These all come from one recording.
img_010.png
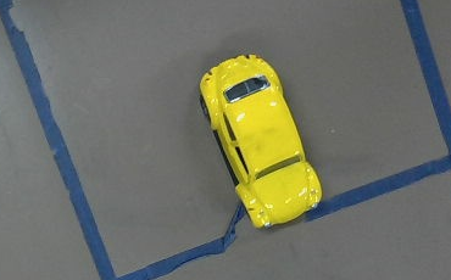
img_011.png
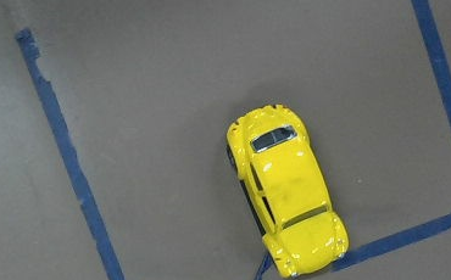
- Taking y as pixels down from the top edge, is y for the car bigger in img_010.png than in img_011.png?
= no
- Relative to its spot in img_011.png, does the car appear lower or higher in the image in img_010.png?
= higher
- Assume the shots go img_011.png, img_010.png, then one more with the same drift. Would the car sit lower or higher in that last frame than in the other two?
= higher
